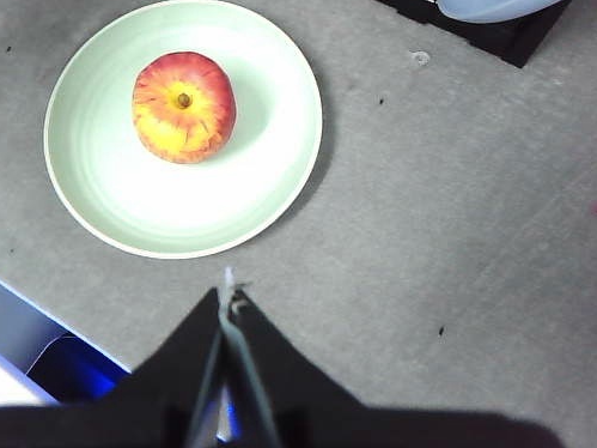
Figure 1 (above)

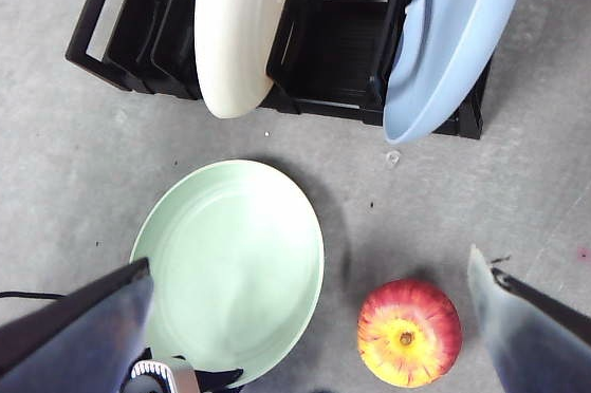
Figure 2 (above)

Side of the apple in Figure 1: left.
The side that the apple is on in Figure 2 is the right.
